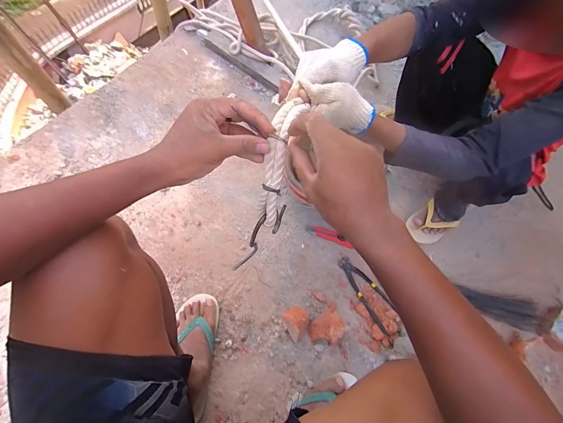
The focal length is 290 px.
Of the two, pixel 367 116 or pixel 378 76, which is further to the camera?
pixel 378 76

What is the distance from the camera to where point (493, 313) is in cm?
78.1

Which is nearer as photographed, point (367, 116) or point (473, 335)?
point (473, 335)

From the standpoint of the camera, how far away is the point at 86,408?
0.325m

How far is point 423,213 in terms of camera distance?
82.4 cm

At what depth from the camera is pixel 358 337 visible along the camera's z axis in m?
0.745

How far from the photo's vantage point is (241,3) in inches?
34.44

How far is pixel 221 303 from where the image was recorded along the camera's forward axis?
29.62 inches

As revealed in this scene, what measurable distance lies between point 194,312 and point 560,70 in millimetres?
853

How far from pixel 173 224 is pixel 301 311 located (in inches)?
16.90

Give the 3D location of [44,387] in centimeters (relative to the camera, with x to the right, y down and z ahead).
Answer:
(-26.0, 19.3, 31.8)

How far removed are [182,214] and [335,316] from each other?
0.506 m

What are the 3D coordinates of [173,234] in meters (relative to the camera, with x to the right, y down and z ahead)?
(-0.304, 0.066, 0.818)

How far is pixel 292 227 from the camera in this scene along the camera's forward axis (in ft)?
2.743

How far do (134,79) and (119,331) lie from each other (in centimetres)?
94.1

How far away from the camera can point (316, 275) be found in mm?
761

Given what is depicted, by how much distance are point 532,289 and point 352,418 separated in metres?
0.698

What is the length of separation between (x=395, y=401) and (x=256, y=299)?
1.559ft

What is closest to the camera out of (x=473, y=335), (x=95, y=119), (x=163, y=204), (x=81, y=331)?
(x=473, y=335)

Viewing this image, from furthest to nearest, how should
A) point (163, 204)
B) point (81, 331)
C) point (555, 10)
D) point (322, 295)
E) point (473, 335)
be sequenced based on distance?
point (163, 204), point (322, 295), point (555, 10), point (81, 331), point (473, 335)

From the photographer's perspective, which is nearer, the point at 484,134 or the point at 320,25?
the point at 484,134

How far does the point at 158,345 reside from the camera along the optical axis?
393mm

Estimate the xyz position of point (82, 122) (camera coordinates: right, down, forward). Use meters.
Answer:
(-0.641, -0.287, 0.936)
